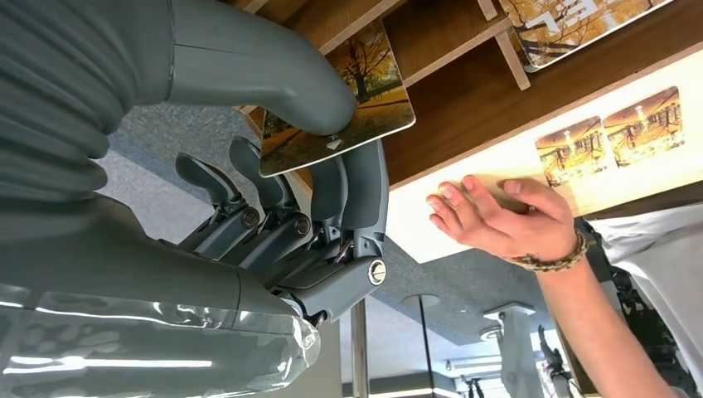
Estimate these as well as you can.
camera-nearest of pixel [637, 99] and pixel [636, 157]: pixel [637, 99]
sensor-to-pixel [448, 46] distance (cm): 10.5
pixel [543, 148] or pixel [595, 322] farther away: pixel [595, 322]
